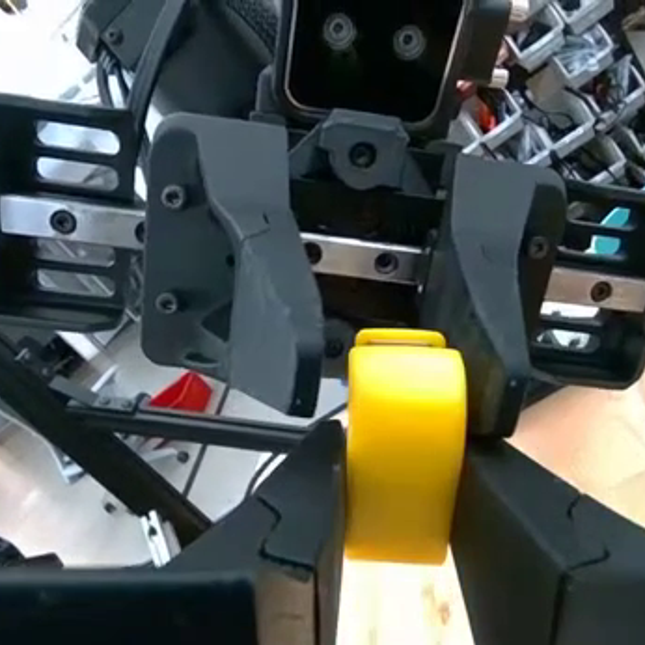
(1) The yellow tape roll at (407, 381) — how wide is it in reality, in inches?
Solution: It measures about 0.7 in.
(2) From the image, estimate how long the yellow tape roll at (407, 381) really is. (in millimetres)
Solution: Maybe 39 mm.
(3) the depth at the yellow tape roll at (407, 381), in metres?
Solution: The camera is 0.090 m from the yellow tape roll at (407, 381).
